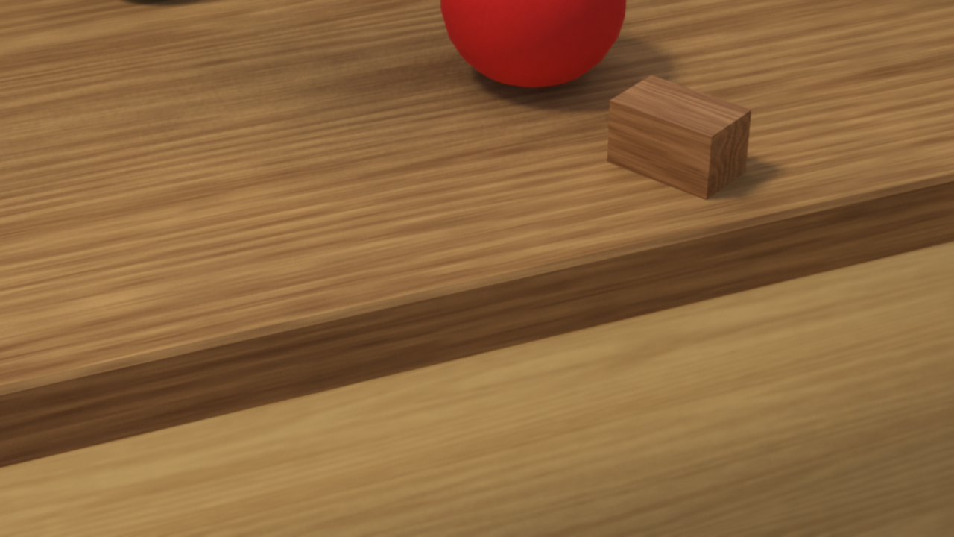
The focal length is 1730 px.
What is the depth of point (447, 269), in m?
0.561
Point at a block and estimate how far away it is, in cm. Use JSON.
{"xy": [678, 136], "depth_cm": 59.3}
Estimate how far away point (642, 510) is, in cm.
161.0
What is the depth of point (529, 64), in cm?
63.9
